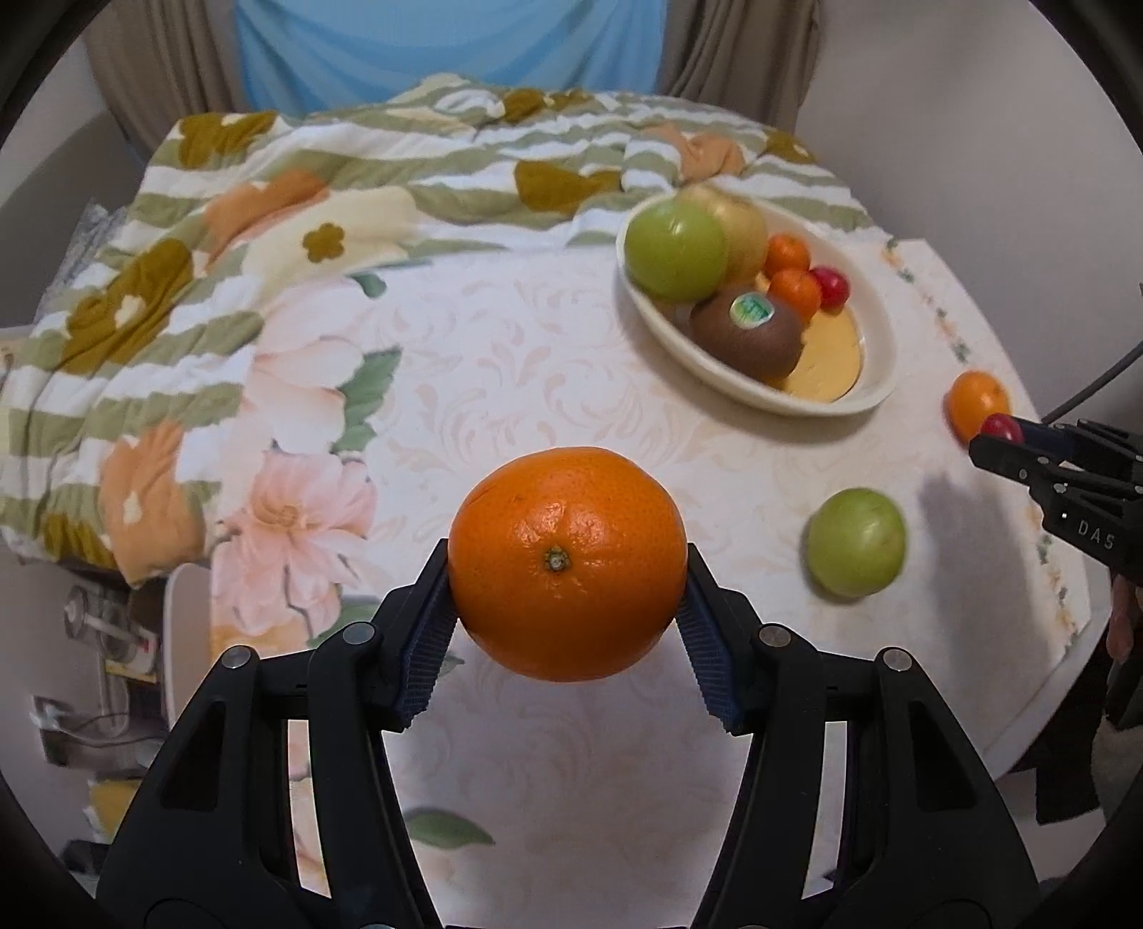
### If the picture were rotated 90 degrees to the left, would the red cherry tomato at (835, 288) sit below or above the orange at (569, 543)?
Above.

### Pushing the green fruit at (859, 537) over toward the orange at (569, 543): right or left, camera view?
Left.

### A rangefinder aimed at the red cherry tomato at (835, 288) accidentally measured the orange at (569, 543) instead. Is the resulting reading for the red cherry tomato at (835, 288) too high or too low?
Too low.

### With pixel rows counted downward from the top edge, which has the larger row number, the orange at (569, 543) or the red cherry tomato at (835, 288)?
The orange.

